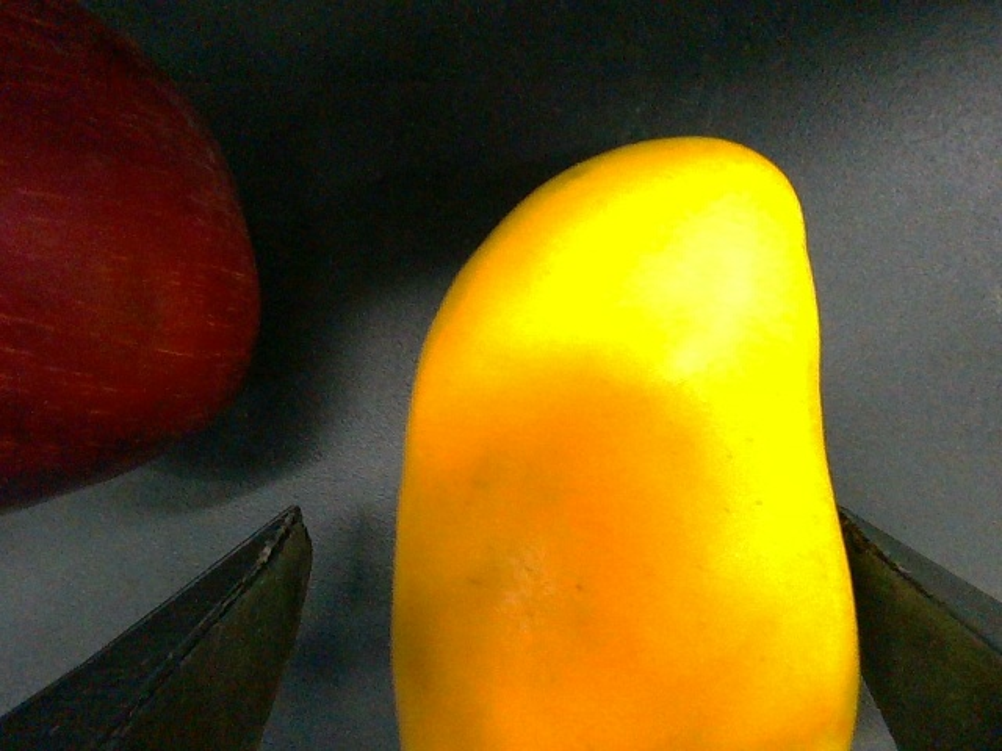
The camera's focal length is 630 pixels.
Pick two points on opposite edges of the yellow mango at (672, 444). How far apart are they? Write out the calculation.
Actual span ≈ 5.4 cm
Edges: (406, 444), (824, 444)
Span in pixels = 824 - 406 = 418 px
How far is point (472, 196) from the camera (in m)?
0.123
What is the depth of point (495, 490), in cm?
7.3
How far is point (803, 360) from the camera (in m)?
0.078
